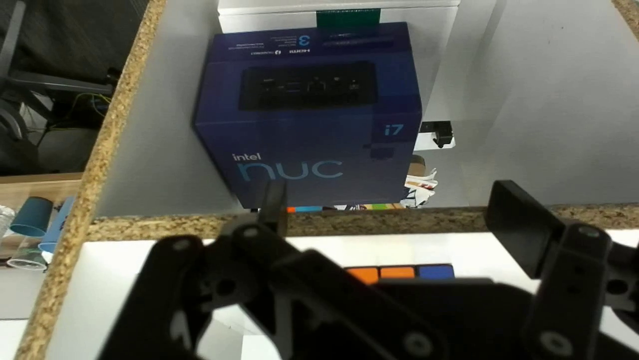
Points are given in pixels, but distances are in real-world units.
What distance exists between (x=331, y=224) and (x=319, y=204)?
0.747 feet

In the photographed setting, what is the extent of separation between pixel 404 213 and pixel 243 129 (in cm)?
16.7

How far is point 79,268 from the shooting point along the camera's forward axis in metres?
0.158

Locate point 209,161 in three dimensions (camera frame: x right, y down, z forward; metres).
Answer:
(-0.096, -0.017, 0.316)

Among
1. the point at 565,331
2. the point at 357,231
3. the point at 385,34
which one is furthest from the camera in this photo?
the point at 385,34

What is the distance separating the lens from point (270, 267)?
95mm

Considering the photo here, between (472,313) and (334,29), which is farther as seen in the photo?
(334,29)

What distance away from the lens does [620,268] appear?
10.7 centimetres

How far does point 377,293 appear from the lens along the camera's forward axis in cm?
8.0

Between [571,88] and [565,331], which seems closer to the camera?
[565,331]

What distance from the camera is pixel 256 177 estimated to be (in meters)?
0.341

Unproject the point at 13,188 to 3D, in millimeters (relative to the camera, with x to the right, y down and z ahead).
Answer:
(-801, 18, 954)

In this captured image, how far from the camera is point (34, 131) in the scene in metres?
1.840

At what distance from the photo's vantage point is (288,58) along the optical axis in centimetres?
30.6

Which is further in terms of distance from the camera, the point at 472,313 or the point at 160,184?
the point at 160,184

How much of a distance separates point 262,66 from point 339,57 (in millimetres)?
64

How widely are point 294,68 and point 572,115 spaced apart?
0.665ft

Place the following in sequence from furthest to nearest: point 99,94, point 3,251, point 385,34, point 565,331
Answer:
1. point 99,94
2. point 3,251
3. point 385,34
4. point 565,331

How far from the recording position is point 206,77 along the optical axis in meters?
0.301

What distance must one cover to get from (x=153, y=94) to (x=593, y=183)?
0.277m

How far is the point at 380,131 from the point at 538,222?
174 mm

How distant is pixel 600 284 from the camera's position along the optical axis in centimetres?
8.3

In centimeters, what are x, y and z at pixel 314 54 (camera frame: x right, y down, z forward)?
(-0.6, -10.6, 30.6)
